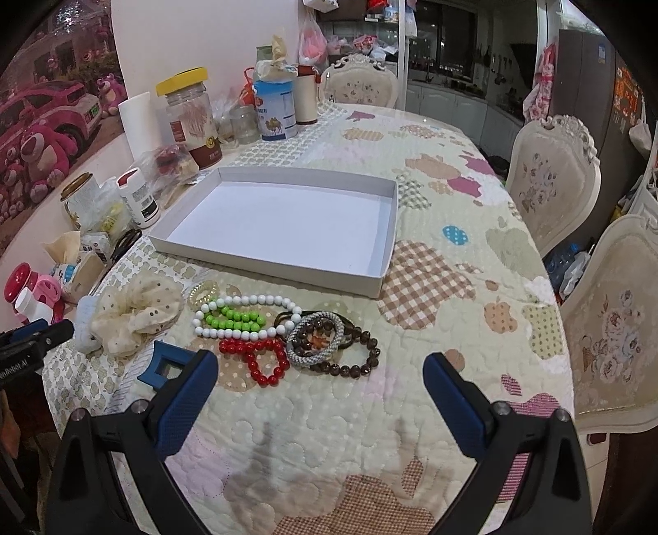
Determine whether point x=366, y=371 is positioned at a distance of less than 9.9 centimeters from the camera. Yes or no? No
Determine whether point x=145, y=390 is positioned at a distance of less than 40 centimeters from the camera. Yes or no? Yes
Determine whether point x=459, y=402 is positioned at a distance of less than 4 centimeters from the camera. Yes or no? No
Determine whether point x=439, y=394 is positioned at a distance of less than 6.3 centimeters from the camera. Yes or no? No
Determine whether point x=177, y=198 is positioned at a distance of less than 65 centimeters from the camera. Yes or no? Yes
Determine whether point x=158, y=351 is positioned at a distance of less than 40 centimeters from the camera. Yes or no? Yes
